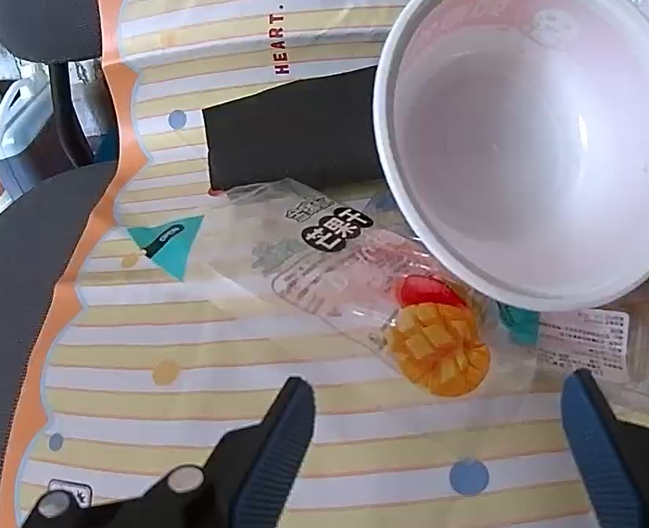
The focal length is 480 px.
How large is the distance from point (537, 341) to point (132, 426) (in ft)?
0.62

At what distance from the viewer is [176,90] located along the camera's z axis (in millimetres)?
339

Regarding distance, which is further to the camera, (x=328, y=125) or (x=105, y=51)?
(x=105, y=51)

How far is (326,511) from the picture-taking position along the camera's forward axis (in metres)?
0.17

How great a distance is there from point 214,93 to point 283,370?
0.22 metres

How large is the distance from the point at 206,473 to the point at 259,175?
0.18 metres

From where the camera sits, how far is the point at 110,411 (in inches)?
8.41

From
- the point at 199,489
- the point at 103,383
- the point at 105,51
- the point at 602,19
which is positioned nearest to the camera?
the point at 199,489

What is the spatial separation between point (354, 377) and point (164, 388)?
0.306ft

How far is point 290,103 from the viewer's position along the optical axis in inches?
10.54

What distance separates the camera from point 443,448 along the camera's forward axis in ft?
0.57

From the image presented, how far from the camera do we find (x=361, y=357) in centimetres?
21.1

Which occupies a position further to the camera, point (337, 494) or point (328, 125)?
point (328, 125)

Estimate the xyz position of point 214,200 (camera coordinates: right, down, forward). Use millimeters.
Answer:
(-74, -41, 311)

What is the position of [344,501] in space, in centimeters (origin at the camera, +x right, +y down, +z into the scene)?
(0.4, 9.0, 16.9)

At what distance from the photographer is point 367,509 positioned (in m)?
0.17

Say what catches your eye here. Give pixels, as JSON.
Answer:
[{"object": "clear mango-print snack wrapper", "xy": [377, 288]}]

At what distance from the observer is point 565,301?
161mm
